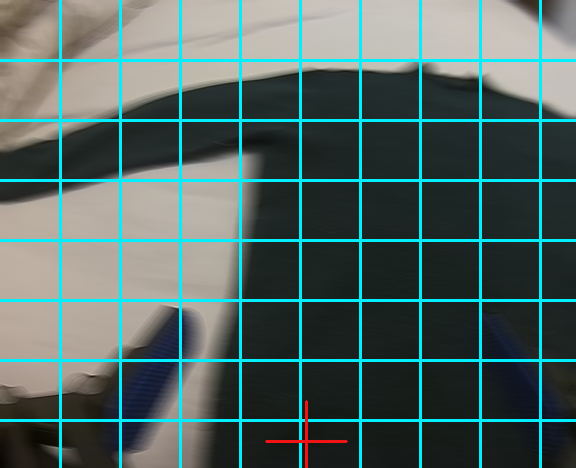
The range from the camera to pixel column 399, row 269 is 253 millimeters.
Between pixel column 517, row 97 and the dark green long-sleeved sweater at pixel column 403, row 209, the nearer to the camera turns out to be the dark green long-sleeved sweater at pixel column 403, row 209.
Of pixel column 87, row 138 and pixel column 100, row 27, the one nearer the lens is pixel column 87, row 138.
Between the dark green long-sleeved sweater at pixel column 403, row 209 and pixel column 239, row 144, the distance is 177 millimeters.
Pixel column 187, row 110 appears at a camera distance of 384 millimeters.
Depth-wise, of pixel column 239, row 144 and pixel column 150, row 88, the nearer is pixel column 239, row 144.
